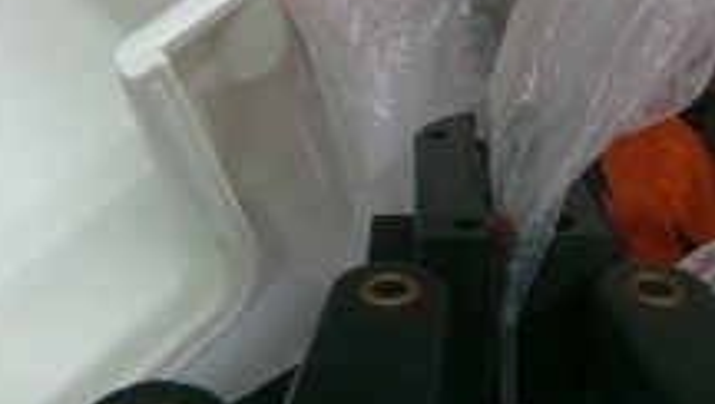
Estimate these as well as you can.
Prompt: From point (14, 160), how far is point (239, 266)? (in m) No need to be exact.
Response: 0.09

Prompt: From point (206, 18), how far is point (220, 236)? (in m) No need to be exact.
Response: 0.05

Prompt: From point (445, 130), how far is point (653, 346)? (in m) No need to be exact.
Response: 0.05

